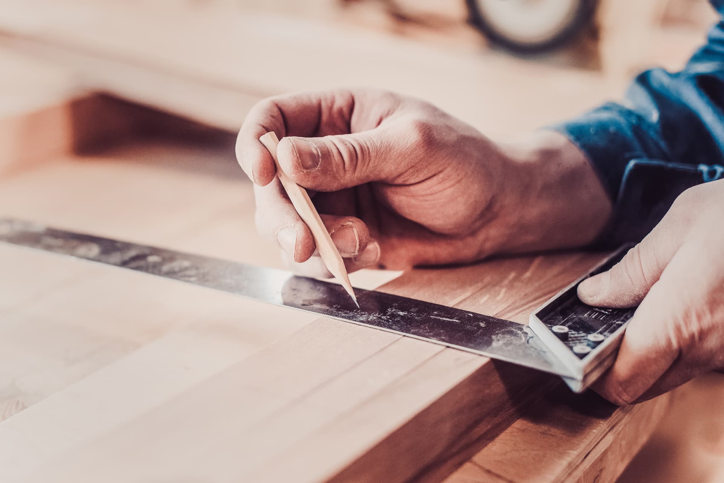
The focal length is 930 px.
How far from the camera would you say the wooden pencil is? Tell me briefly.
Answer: Around 430 millimeters.
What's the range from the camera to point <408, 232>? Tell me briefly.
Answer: Around 497 millimeters.
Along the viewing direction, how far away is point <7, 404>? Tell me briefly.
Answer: About 440 millimeters.
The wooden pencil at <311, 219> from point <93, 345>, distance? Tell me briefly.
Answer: roughly 144 millimeters
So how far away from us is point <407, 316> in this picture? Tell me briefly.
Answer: 429 millimeters or so.
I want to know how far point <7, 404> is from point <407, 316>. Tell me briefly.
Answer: Close to 193 millimeters.
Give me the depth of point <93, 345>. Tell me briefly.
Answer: About 486 millimeters from the camera.
